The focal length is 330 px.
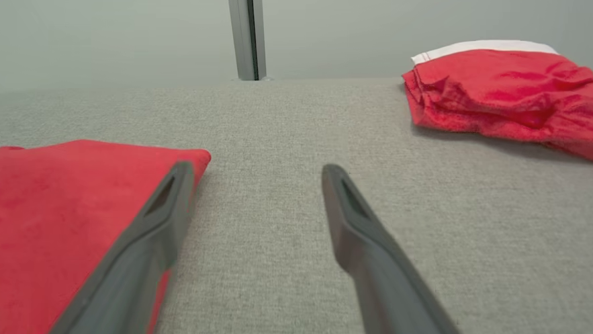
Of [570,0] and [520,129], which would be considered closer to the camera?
[520,129]

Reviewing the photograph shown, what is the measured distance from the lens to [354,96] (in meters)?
0.37

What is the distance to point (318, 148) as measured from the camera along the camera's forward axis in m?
0.28

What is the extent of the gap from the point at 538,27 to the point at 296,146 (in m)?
0.63

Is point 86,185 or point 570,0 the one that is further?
point 570,0

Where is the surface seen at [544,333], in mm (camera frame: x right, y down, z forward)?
(120, 80, 169)

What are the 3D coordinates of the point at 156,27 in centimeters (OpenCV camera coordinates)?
(-29.7, -29.8, 65.7)

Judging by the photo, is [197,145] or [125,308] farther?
[197,145]

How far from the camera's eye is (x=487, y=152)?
279 mm

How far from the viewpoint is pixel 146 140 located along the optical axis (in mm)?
295

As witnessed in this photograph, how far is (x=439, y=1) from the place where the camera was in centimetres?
62.4

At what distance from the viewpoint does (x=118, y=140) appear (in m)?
0.30

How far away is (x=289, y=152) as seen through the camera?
0.28 meters

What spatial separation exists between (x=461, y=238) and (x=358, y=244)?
6.14 inches

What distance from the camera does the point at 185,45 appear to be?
68.0cm

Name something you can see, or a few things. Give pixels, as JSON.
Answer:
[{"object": "white band", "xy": [501, 46]}]

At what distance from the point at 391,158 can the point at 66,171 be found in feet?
0.77

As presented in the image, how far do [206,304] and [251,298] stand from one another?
0.02 m
